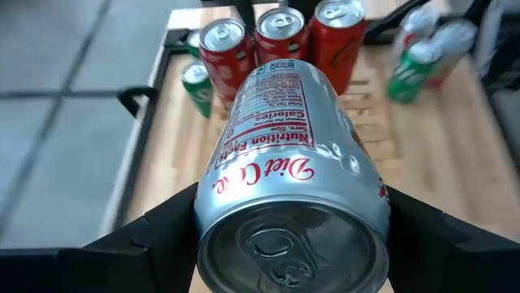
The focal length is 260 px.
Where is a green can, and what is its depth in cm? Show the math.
Pixel: (414, 69)
Endpoints: (399, 64), (427, 78)
Size in pixels = sqrt((427 - 399)^2 + (78 - 64)^2) = 31 px
True size: about 5.8 cm
Depth = focal length * true size / size in pixels = 260 * 5.8 / 31 = 48.6 cm
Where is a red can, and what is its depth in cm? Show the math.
Pixel: (226, 43)
Endpoints: (208, 71), (253, 51)
Size in pixels = sqrt((253 - 208)^2 + (71 - 51)^2) = 49 px
True size: about 5.9 cm
Depth = focal length * true size / size in pixels = 260 * 5.9 / 49 = 31.3 cm
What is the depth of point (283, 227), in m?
0.070
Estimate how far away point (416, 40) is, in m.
0.503
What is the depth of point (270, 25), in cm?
29.7
